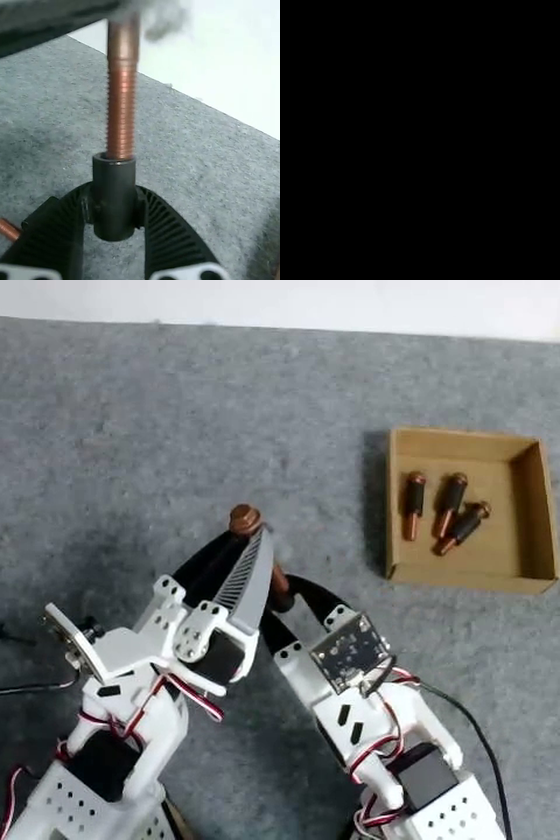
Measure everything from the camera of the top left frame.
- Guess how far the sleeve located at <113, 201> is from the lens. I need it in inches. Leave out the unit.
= 4.4
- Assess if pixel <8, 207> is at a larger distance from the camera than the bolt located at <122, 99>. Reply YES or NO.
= YES
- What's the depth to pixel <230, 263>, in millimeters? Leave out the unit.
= 233
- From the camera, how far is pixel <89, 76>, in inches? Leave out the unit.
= 18.1
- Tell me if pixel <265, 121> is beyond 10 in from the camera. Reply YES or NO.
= YES
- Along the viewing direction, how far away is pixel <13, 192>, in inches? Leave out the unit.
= 9.3
